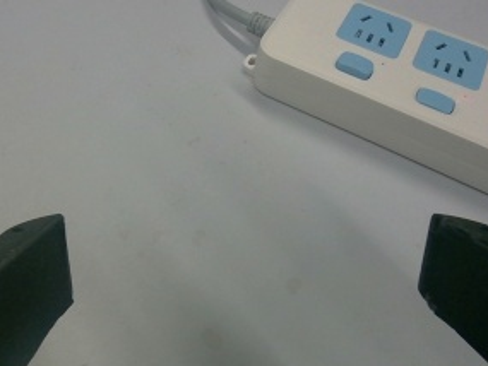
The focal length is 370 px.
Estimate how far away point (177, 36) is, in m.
0.235
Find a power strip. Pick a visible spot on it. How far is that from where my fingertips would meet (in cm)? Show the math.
Where the fingertips would meet: pixel (241, 226), depth: about 11.2 cm
Power strip: pixel (461, 106), depth: about 17.8 cm
Forward = object depth - fingertip depth = 17.8 - 11.2 = 6.6 cm
Right of the fingertips: about 11.2 cm
Down from the fingertips: about -5.4 cm
Distance = sqrt(forward^2 + right^2 + down^2) = sqrt(6.6^2 + 11.2^2 + (-5.4)^2) = 14.1 cm
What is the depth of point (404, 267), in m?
0.170
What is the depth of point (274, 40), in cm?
19.4
